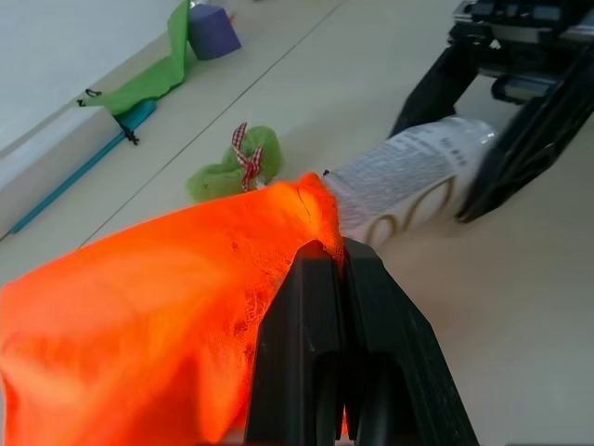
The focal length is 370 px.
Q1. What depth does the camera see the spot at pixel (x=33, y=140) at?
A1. 0.394 m

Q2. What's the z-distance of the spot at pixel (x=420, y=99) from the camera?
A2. 0.180 m

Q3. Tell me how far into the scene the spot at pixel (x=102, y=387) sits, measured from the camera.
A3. 0.149 m

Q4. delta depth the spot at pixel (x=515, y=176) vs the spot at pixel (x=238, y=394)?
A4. 0.037 m

